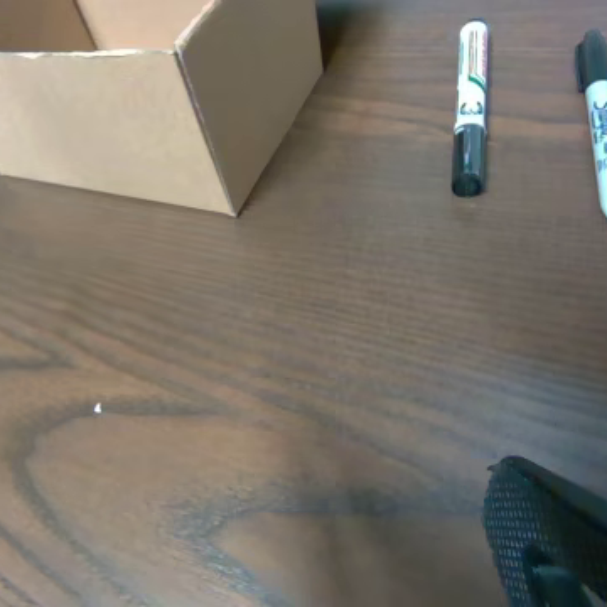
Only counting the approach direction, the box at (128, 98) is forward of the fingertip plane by 18.9 centimetres.
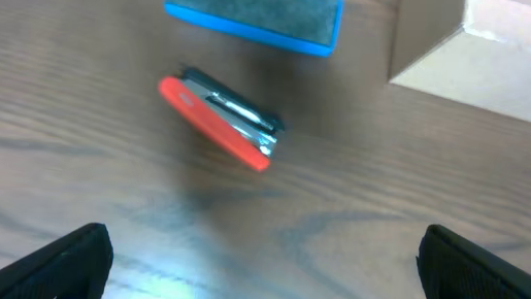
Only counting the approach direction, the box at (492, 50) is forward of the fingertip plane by 14.5 centimetres.
